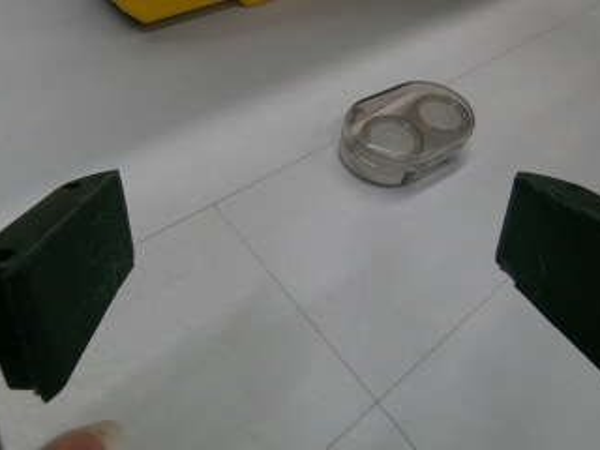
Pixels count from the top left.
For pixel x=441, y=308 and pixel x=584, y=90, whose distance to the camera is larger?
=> pixel x=584, y=90
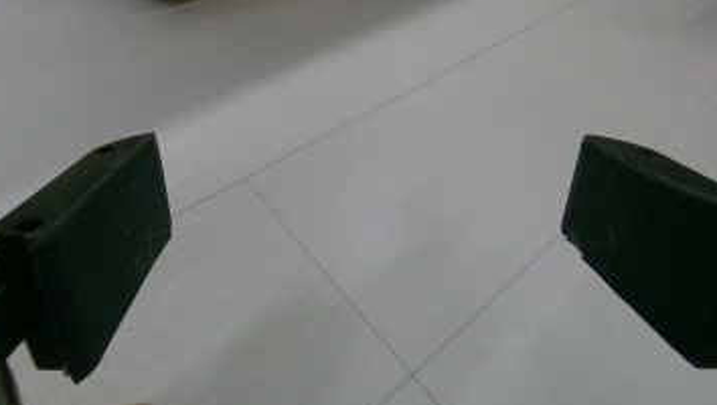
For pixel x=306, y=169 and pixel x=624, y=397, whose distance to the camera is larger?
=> pixel x=306, y=169
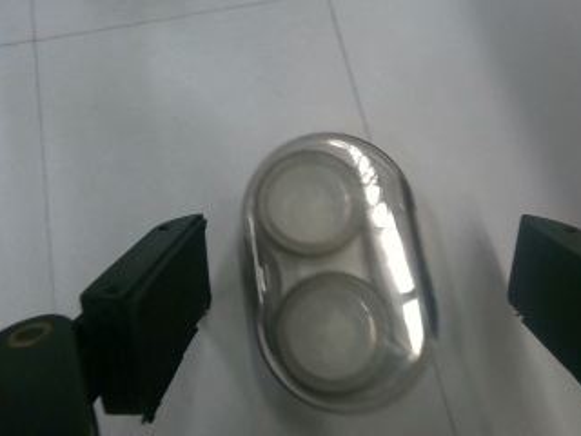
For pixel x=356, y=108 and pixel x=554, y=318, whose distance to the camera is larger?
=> pixel x=356, y=108
